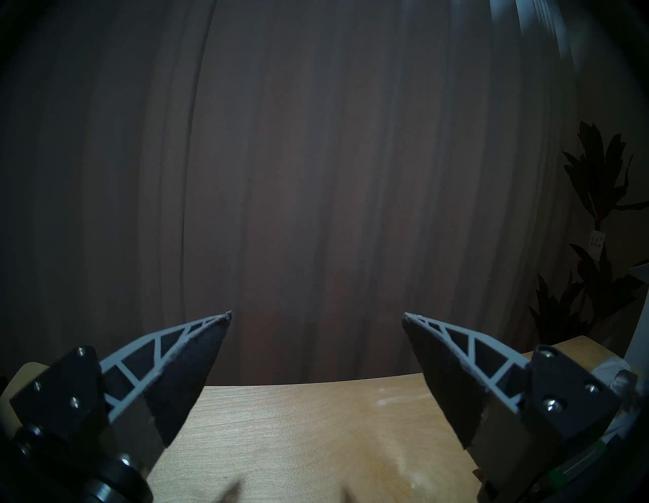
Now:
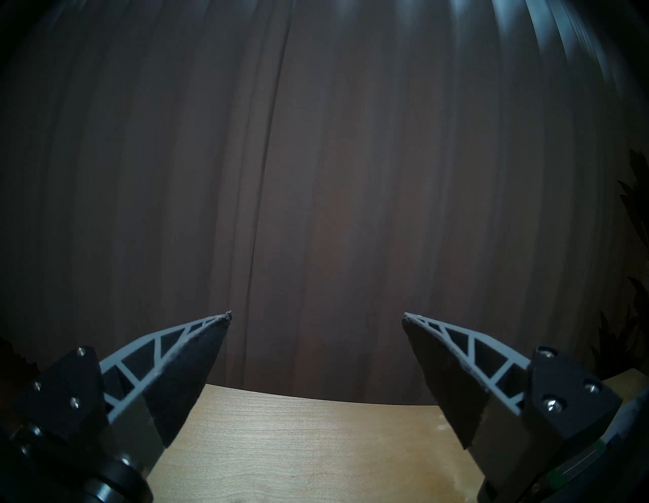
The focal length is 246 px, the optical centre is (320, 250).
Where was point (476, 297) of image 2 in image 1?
[416, 261]
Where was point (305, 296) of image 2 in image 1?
[245, 269]
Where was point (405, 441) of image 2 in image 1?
[345, 421]
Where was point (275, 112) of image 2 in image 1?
[202, 64]
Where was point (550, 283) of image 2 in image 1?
[488, 247]
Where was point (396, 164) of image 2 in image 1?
[338, 125]
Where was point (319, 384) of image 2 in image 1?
[266, 356]
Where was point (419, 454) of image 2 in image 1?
[360, 436]
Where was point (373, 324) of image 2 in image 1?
[317, 292]
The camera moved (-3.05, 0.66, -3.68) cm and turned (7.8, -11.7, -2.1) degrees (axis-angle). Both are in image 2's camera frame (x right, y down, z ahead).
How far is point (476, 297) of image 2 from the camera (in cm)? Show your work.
Same point in image 1: (416, 261)
Lens distortion: too large to triangulate
Depth ≈ 83.3 cm
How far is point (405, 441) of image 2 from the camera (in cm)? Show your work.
Same point in image 1: (345, 421)
Lens distortion: too large to triangulate
Depth ≈ 26.9 cm
